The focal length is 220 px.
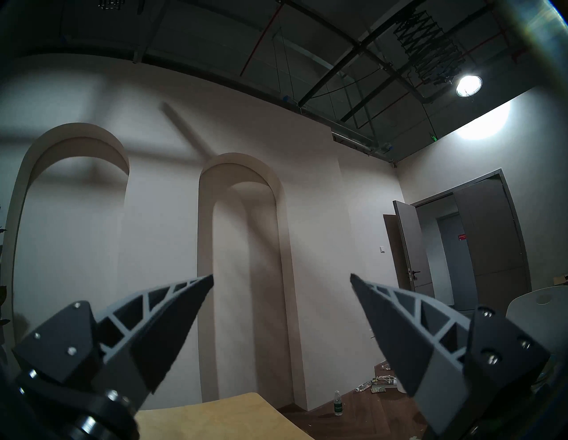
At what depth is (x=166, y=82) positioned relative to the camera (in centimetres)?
176.0

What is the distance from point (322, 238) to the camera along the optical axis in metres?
2.155

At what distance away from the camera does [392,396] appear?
4.925ft

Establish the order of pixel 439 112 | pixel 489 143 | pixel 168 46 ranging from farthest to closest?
1. pixel 439 112
2. pixel 168 46
3. pixel 489 143

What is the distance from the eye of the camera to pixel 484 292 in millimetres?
2455

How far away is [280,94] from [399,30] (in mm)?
1515

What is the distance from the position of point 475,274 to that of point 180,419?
3710mm

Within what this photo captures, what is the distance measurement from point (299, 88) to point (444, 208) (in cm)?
428.4

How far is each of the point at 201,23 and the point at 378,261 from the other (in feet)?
14.573

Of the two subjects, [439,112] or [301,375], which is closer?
[301,375]

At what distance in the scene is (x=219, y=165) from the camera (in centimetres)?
200.9

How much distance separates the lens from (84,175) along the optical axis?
1.377 metres

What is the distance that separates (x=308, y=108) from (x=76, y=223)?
2.775 metres

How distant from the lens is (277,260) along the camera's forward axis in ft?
6.652

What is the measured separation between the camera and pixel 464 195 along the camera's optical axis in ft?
9.405

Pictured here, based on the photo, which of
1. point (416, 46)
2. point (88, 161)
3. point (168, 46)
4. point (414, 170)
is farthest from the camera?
point (414, 170)

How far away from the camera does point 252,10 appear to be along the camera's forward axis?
2.768 meters

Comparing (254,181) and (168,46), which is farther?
(168,46)

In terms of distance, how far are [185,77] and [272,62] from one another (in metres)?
2.473

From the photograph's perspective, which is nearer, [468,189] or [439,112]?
[468,189]

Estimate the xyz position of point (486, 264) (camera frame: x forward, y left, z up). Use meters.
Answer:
(2.490, -2.804, -0.594)

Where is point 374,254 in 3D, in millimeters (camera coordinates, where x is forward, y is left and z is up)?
(2839, -1253, -463)

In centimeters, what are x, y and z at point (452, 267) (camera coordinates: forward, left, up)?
(445.6, -392.1, -107.5)
